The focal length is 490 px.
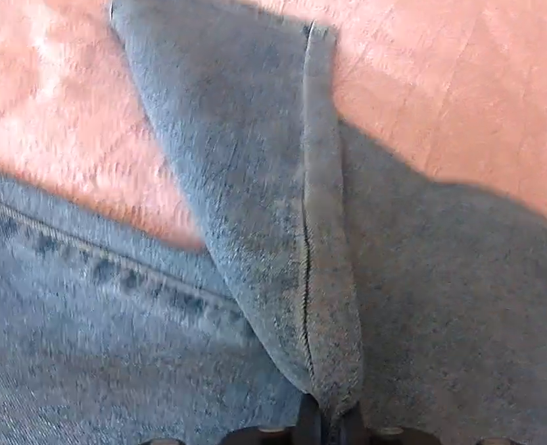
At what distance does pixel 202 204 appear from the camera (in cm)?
19.3

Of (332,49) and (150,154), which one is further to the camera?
(332,49)

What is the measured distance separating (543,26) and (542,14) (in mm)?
34

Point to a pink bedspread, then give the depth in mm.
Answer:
(473,32), 388 mm

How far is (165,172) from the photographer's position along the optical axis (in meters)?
0.209

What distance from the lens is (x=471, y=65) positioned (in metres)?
0.357

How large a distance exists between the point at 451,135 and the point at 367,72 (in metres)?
0.070

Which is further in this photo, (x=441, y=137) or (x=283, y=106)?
(x=441, y=137)

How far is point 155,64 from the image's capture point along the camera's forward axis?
0.239 meters

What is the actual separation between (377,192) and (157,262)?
0.110m

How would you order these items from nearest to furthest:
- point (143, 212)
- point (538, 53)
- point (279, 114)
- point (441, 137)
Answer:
point (143, 212) < point (279, 114) < point (441, 137) < point (538, 53)

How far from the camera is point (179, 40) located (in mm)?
256

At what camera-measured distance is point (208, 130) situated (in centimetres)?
21.8

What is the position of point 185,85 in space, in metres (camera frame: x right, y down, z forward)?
(-0.044, -0.068, 0.233)

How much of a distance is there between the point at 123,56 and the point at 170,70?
1.46 inches

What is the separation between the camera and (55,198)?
7.29 inches

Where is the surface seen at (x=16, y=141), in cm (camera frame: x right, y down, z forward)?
(-11.5, -3.9, 19.6)

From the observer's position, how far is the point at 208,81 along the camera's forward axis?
23.8 cm
